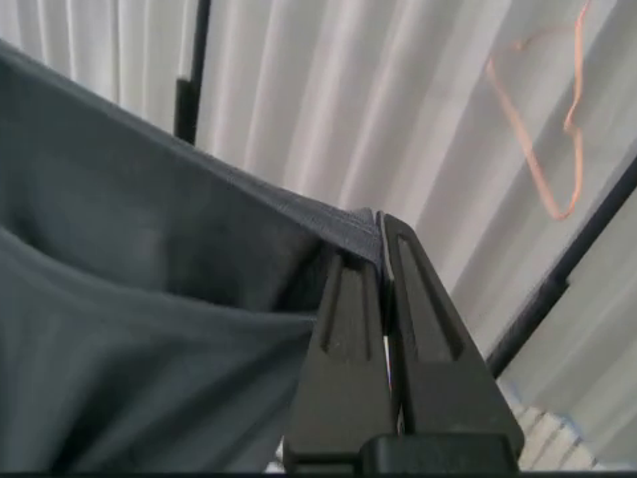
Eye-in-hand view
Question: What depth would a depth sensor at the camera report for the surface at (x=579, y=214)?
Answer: 1.03 metres

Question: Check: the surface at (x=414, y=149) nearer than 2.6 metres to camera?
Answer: yes

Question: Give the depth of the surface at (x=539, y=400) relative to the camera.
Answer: 1.28 metres

